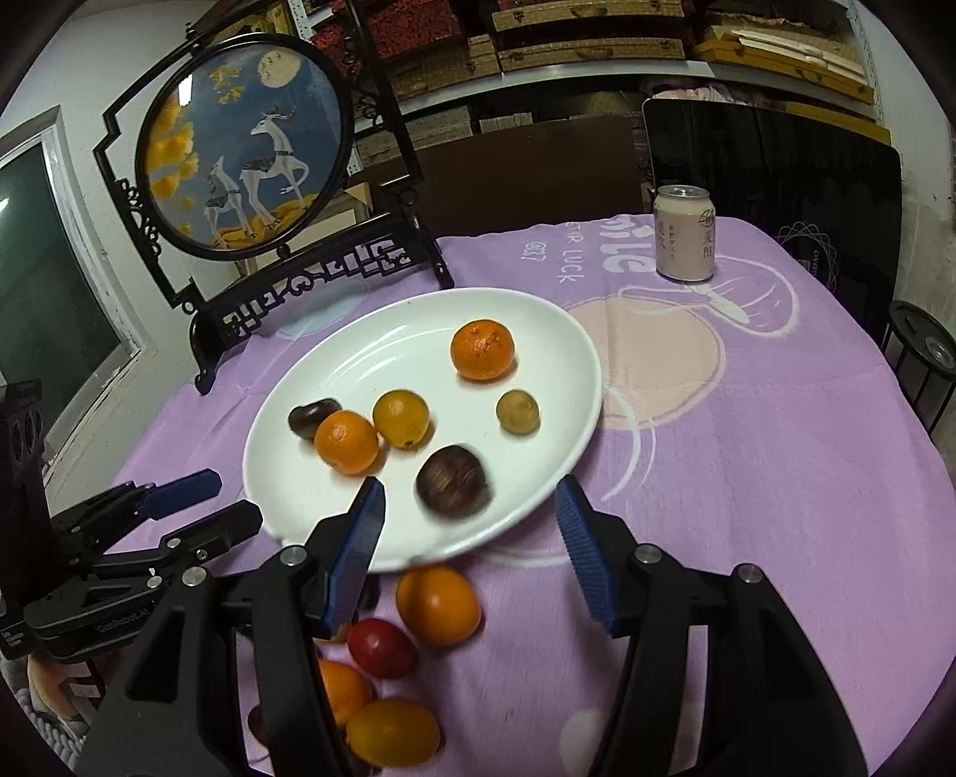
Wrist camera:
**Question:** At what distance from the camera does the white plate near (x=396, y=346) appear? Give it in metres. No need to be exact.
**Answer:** 0.33 metres or so.

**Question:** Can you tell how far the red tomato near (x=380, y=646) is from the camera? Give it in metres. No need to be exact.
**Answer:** Looks like 0.13 metres.

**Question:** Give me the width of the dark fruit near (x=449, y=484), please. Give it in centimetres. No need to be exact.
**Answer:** Something like 4 centimetres.

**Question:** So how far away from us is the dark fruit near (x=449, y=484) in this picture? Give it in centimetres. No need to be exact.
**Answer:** The camera is 18 centimetres from the dark fruit near (x=449, y=484).

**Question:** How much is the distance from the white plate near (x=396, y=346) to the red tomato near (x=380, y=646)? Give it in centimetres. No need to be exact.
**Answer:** The distance is about 25 centimetres.

